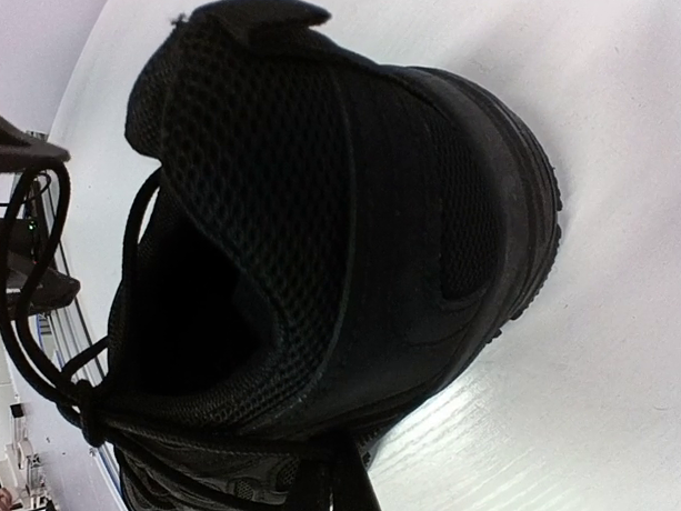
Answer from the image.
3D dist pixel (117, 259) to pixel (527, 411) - 306 mm.
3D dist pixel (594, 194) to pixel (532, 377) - 68 mm.
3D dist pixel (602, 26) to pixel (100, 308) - 403 mm.
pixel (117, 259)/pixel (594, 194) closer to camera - Pixel (594, 194).
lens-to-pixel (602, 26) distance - 104 mm.
